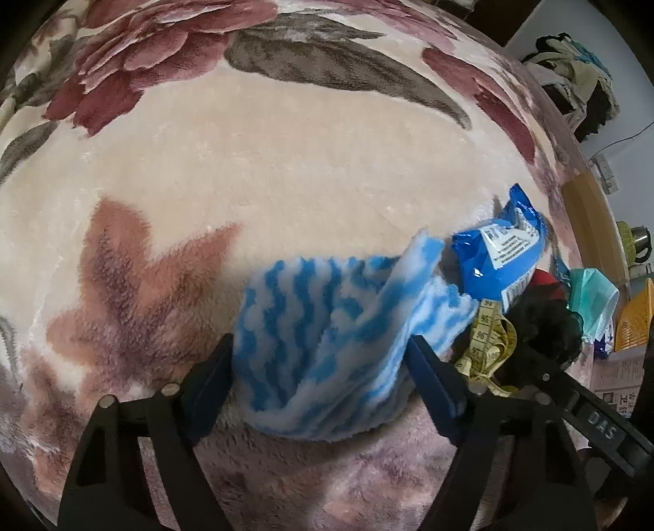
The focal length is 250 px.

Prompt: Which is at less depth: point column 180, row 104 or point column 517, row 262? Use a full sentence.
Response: Checking point column 180, row 104 against point column 517, row 262, the one with less depth is point column 517, row 262.

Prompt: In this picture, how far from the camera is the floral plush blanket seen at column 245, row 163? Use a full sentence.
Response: The picture puts the floral plush blanket seen at column 245, row 163 at a depth of 159 mm.

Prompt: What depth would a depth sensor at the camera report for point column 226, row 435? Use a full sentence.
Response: The z-distance from the camera to point column 226, row 435 is 106 mm.

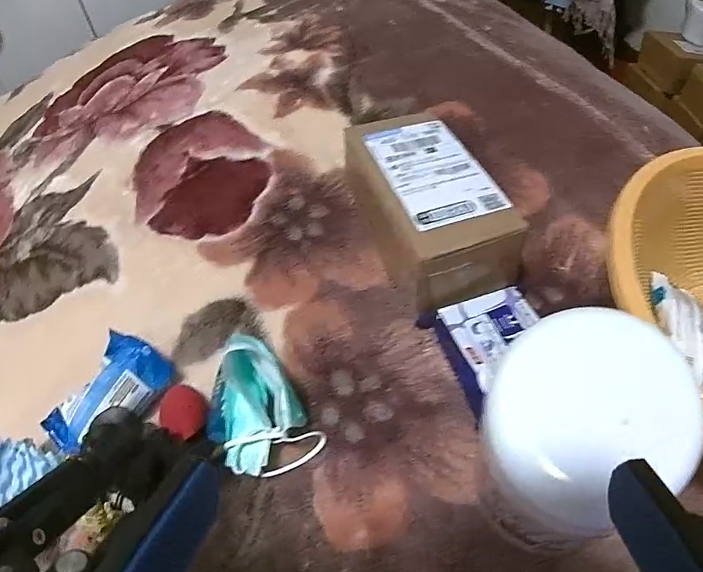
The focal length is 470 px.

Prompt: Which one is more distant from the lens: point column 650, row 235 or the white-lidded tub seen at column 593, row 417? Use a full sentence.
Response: Comparing point column 650, row 235 with the white-lidded tub seen at column 593, row 417, the object at greater depth is point column 650, row 235.

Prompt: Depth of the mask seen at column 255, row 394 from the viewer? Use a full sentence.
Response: The camera's distance to the mask seen at column 255, row 394 comes out to 305 mm.

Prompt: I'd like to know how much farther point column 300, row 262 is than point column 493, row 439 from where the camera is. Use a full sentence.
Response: Point column 300, row 262 sits deeper in the scene than point column 493, row 439, by 237 mm.

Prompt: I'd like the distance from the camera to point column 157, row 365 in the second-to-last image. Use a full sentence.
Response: The distance from the camera to point column 157, row 365 in the second-to-last image is 110 mm.

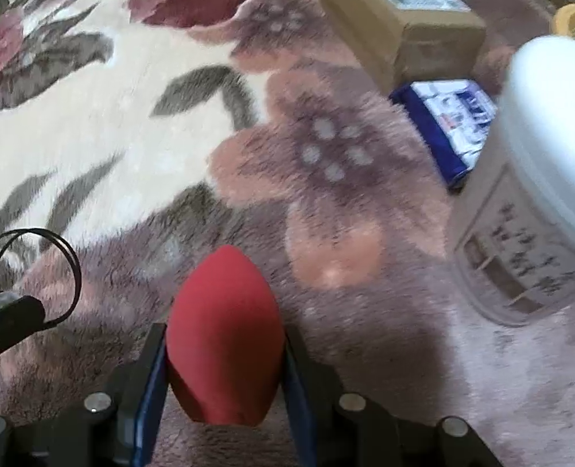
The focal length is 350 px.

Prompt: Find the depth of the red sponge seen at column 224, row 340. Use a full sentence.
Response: Looking through the camera, the red sponge seen at column 224, row 340 is about 97 mm away.

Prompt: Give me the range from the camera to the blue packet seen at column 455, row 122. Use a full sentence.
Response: The z-distance from the camera to the blue packet seen at column 455, row 122 is 236 mm.

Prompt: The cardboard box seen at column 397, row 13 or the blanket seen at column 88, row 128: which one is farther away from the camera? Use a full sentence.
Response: Of the cardboard box seen at column 397, row 13 and the blanket seen at column 88, row 128, the more distant from the viewpoint is the blanket.

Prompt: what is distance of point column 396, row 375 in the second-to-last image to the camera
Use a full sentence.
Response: The camera's distance to point column 396, row 375 in the second-to-last image comes out to 330 mm.

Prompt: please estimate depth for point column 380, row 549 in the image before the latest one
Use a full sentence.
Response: Seen from the camera, point column 380, row 549 in the image before the latest one lies at a depth of 261 mm.

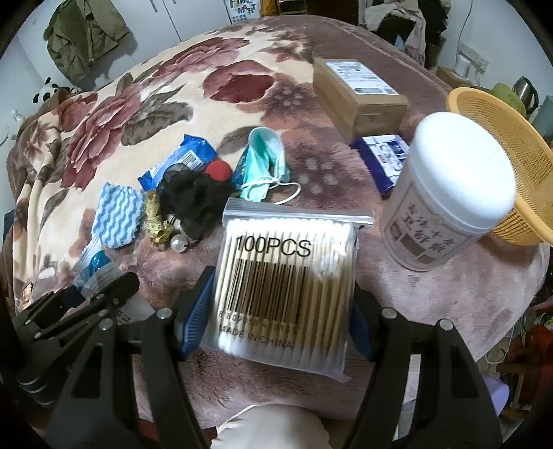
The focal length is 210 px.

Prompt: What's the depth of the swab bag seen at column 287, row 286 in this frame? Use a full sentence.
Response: The depth of the swab bag seen at column 287, row 286 is 92 mm.

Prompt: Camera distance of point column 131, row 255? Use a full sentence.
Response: The picture puts point column 131, row 255 at a depth of 270 mm.

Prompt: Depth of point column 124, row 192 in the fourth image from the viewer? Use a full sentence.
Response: From where the picture was taken, point column 124, row 192 in the fourth image is about 262 mm away.

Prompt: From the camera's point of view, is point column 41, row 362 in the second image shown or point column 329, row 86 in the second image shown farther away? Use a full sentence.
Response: Of point column 329, row 86 in the second image shown and point column 41, row 362 in the second image shown, the camera is farther from point column 329, row 86 in the second image shown.

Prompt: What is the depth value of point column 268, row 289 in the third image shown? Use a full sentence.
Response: The distance between the lens and point column 268, row 289 in the third image shown is 109 mm.

